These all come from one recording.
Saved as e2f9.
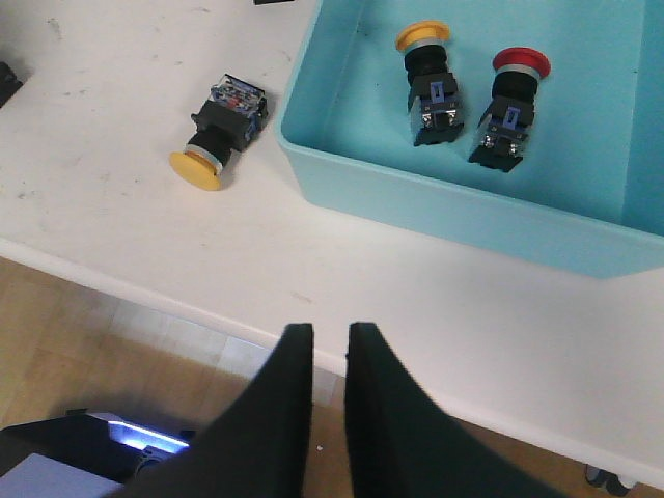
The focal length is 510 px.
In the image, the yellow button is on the left.
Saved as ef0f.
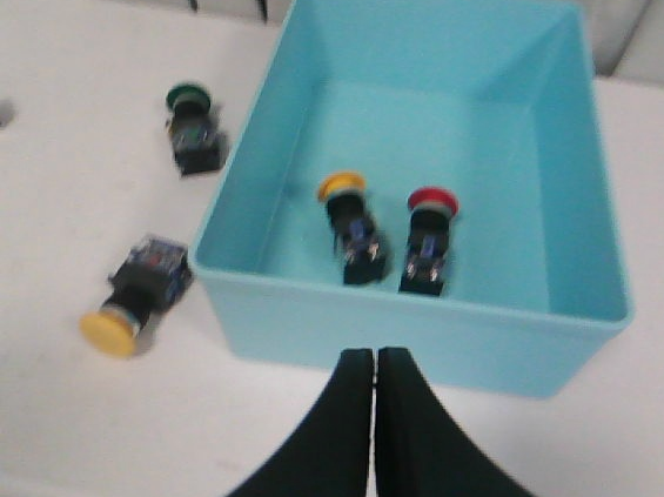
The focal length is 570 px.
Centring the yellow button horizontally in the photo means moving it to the right.
